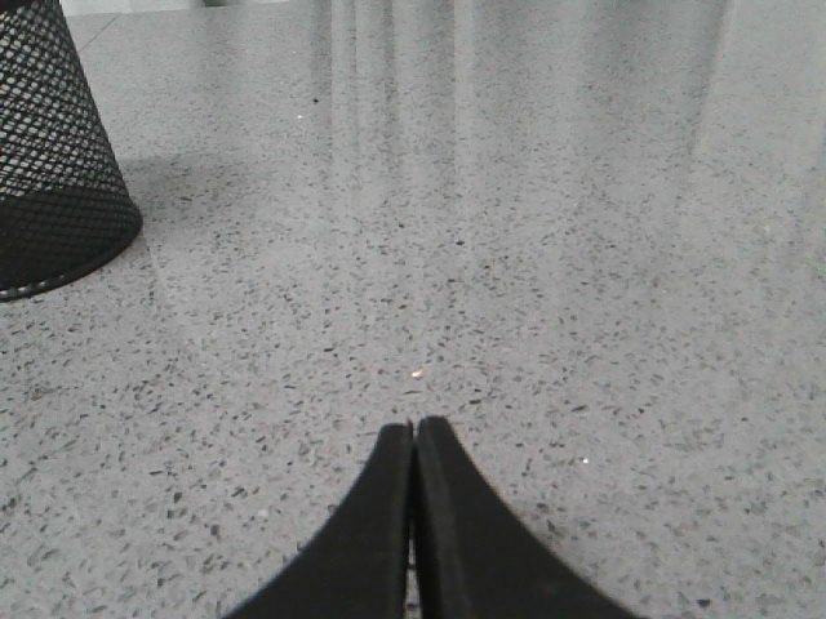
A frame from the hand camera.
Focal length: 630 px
Q1. At what distance from the camera does the bucket at column 52, row 169 appear? Report lengths in mm. Number only.
A1. 224

Q2. how much left or right till im lined up with the bucket at column 52, row 169
Report lengths in mm. Number only. Count right as positive.
A2. -128

Q3. in gripper-cam coordinates, is the bucket at column 52, row 169 an up move or a down move?
A3. up

